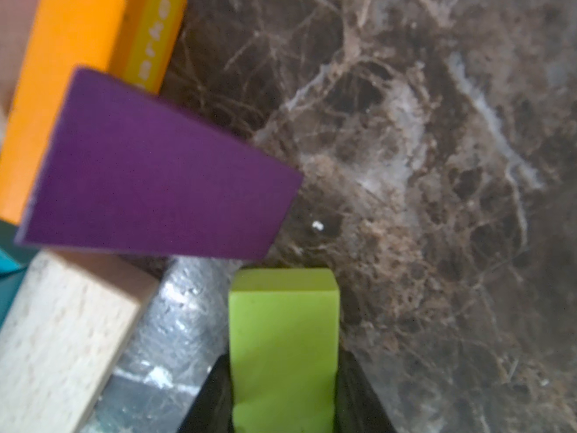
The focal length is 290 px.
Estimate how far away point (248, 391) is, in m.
0.082
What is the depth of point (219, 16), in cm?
8.0
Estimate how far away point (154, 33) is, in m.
0.068
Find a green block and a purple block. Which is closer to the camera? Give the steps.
Green block: pixel (283, 327), depth ≈ 7.9 cm
Purple block: pixel (158, 182), depth ≈ 5.7 cm
Compare the depths: 5.7 < 7.9
Closer to the camera: purple block
